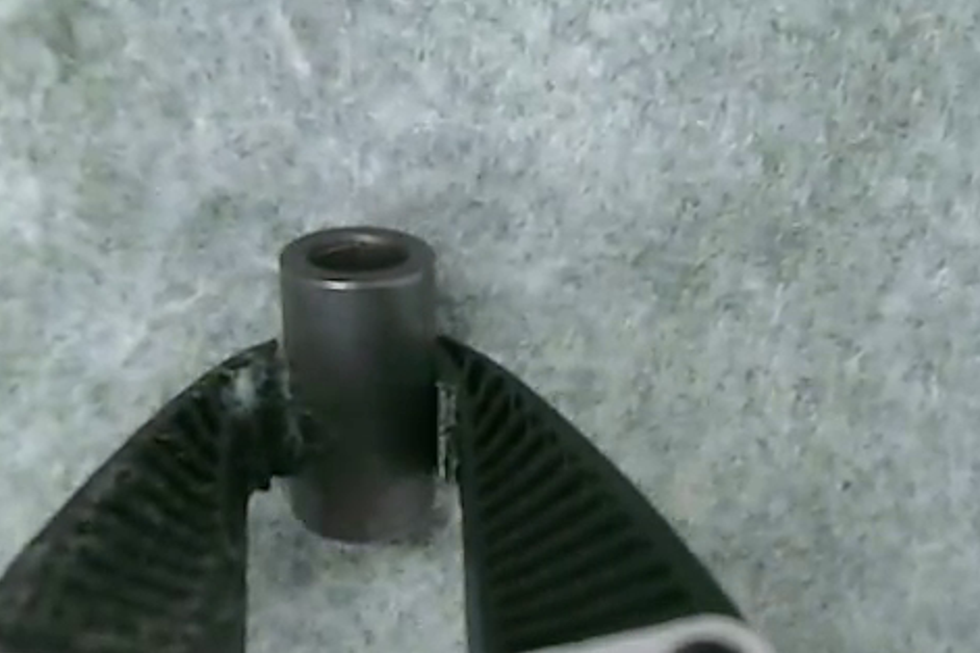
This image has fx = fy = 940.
**Tell me the width of the dark sleeve in the real world. A rough figure will do.**
0.02m.

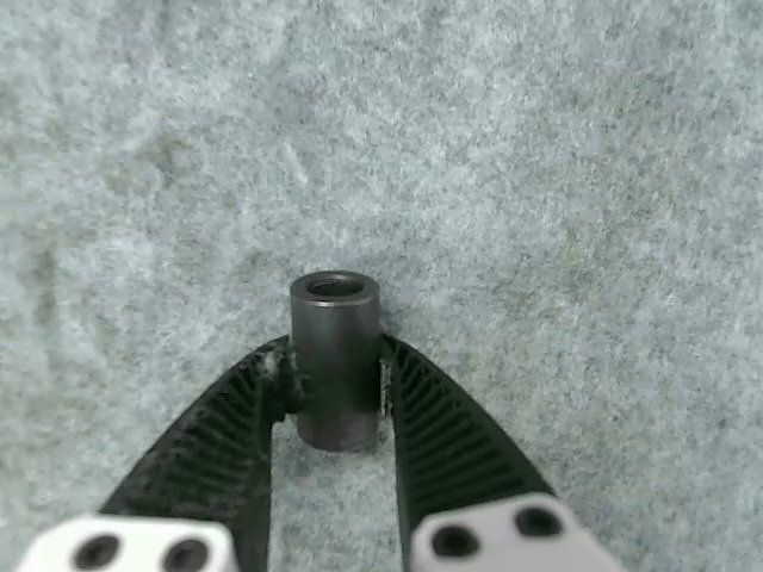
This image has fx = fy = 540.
**Tell me the width of the sleeve in the real world. A rough figure will do.**
0.02m.

